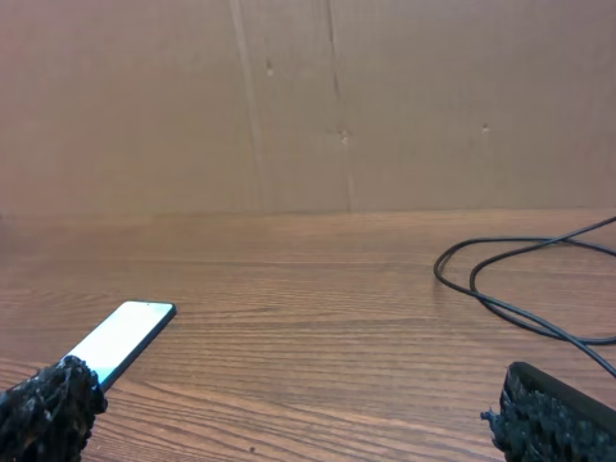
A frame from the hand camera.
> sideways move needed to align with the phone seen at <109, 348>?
19.5 cm to the left or so.
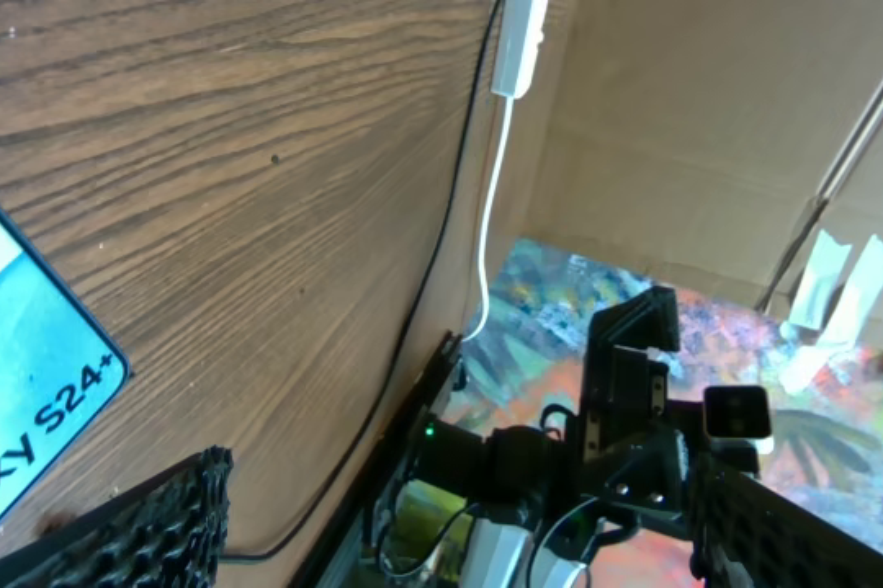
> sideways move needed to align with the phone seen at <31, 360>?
10.7 cm to the left or so.
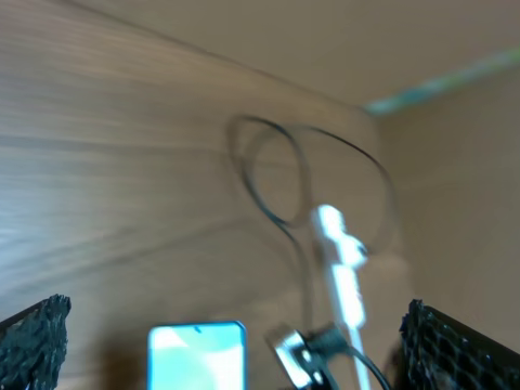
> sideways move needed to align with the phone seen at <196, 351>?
3.5 cm to the left or so.
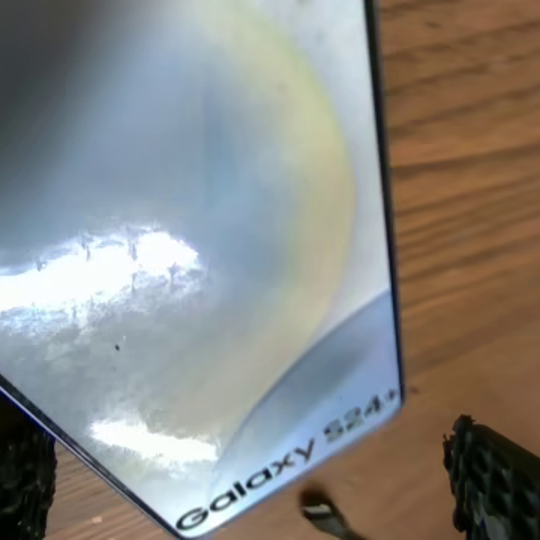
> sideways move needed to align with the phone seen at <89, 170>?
2.4 cm to the left or so.
